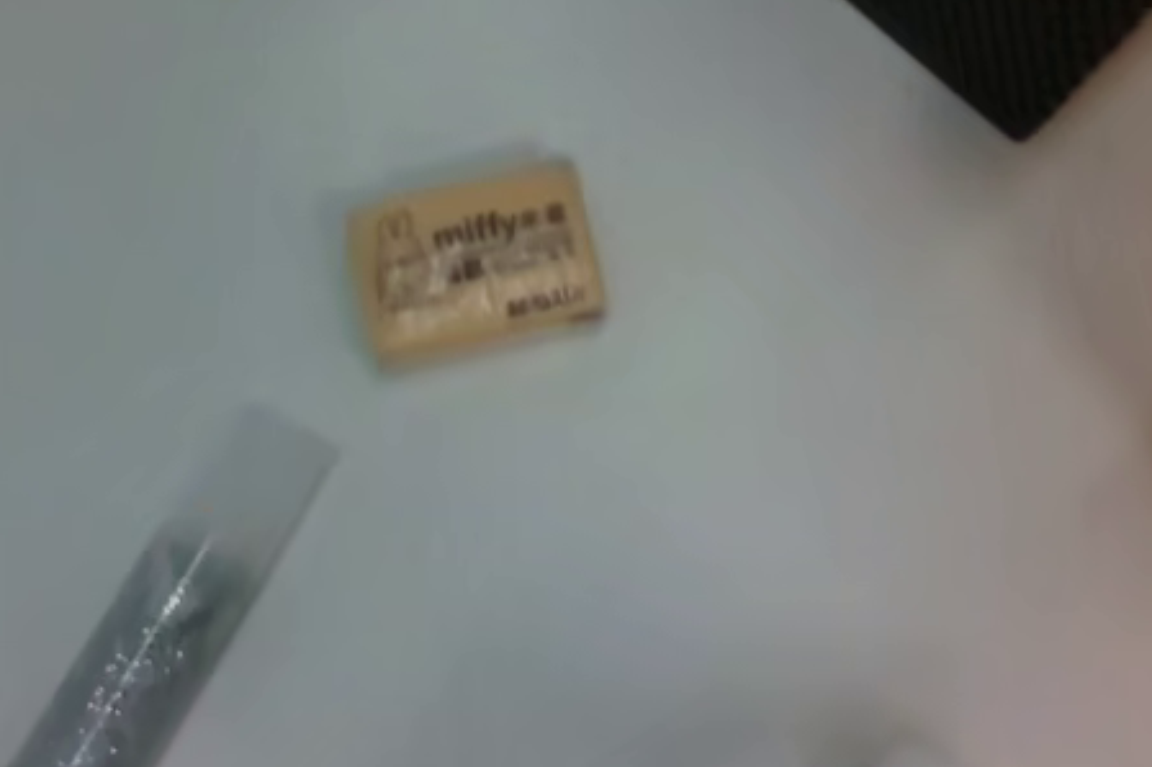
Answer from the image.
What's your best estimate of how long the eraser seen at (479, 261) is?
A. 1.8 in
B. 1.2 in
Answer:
B
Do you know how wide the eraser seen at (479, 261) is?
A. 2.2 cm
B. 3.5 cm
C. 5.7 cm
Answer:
A
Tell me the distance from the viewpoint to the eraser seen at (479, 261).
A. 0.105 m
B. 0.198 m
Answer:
B
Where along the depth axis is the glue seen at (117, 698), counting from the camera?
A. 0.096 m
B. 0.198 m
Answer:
B
